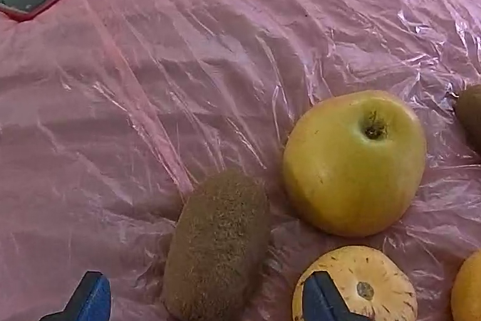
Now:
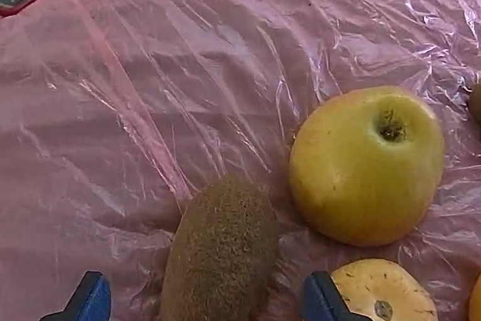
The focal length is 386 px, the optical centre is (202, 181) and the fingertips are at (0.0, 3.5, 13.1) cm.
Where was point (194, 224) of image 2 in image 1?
[195, 212]
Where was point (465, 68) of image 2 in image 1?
[454, 75]
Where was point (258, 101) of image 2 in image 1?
[256, 104]
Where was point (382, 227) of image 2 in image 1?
[366, 218]
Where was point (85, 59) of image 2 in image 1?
[98, 64]
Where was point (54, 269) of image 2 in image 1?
[67, 252]
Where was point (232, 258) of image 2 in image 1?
[228, 240]
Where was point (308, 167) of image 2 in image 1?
[298, 163]
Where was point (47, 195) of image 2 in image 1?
[61, 186]
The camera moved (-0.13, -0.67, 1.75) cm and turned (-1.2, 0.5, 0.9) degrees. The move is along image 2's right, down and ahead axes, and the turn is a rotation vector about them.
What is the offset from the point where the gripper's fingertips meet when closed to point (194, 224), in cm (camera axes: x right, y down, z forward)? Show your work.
In image 1: (195, 212)
Lens distortion: small
Without the rotation = (195, 212) rotated by (1.2, -0.5, -0.9) degrees = (192, 204)
Shift in y = 204 - 224 = -20 px
Pixels from centre = 204 - 181 = 23 px
Depth = (focal length * move down - pixels from centre * move ahead) / shift = (386 * (-0.67) - 23 * 1.75) / (-20) = (-258.62 - 40.25) / (-20) = -298.87 / (-20) = 14.9 cm
Right of the camera = (x - centre x) * depth / focal length = (194 - 202) * 14.9 / 386 = -0.3 cm
Down from the camera = (y - centre y) * depth / focal length = (224 - 181) * 14.9 / 386 = 1.7 cm
From the fingertips = (right, down, depth) - fingertips = (-0.3, 1.7, 14.9) - (0.0, 3.5, 13.1) = (-0.3, -1.8, 1.8) cm
Is that point where the fingertips would close? no
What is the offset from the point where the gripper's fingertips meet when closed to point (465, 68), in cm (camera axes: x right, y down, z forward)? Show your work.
In image 1: (454, 75)
Lens distortion: too large to triangulate
Estimated depth: about 20.4 cm
Right of the camera: about 17.4 cm
Down from the camera: about -7.4 cm
From the fingertips = (right, down, depth) - fingertips = (17.4, -7.4, 20.4) - (0.0, 3.5, 13.1) = (17.4, -10.9, 7.3) cm
Is that point where the fingertips would close? no
